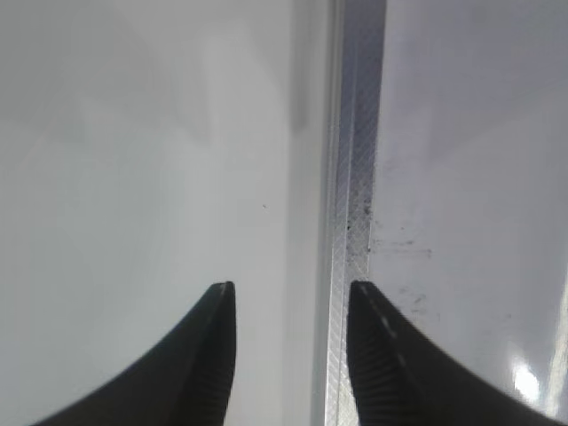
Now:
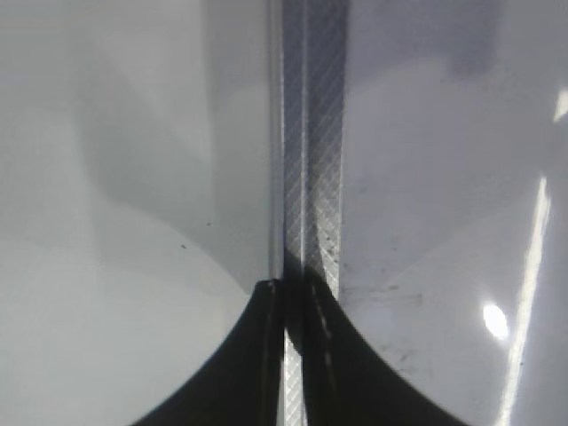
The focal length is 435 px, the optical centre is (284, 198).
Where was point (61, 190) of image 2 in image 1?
[194, 161]
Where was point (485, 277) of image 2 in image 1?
[476, 242]
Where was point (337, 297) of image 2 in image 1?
[369, 248]
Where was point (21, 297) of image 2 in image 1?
[158, 233]
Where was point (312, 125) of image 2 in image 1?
[357, 126]
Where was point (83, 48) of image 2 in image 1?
[220, 74]
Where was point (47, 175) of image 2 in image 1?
[187, 151]
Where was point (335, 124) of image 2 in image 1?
[371, 126]
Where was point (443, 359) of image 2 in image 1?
[446, 306]
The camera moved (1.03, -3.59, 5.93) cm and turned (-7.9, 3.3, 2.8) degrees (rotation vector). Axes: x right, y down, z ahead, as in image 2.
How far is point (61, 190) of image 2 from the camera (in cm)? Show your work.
Match in image 1: (194, 161)
Lens distortion: small
With the camera's turn undone = (194, 161) rotated by (7.9, -3.3, -2.8) degrees = (162, 104)
Disparity in x = 162 - 61 = 101 px
Pixels from centre = 162 - 284 = -122 px
Depth = (focal length * move right - pixels from centre * move ahead) / disparity = (435 * 1.03 - (-122) * 5.93) / 101 = (448.05 - (-723.46)) / 101 = 1171.51 / 101 = 11.6 cm
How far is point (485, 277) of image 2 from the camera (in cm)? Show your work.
Match in image 1: (476, 242)
Lens distortion: small
With the camera's turn undone = (476, 242) rotated by (7.9, -3.3, -2.8) degrees = (447, 173)
Disparity in y = 173 - 277 = -104 px
Pixels from centre = 173 - 198 = -25 px
Depth = (focal length * move down - pixels from centre * move ahead) / disparity = (435 * (-3.59) - (-25) * 5.93) / (-104) = (-1561.65 - (-148.25)) / (-104) = -1413.4 / (-104) = 13.6 cm
